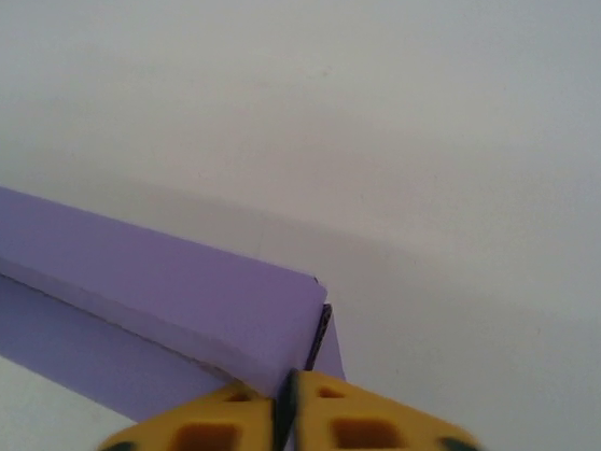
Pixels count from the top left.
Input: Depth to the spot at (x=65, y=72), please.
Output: 34.6 cm.
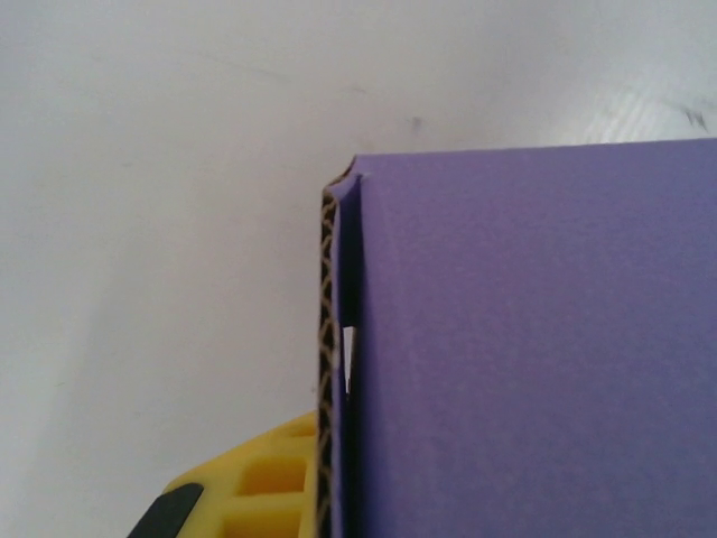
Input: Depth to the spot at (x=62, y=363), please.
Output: 19.7 cm.
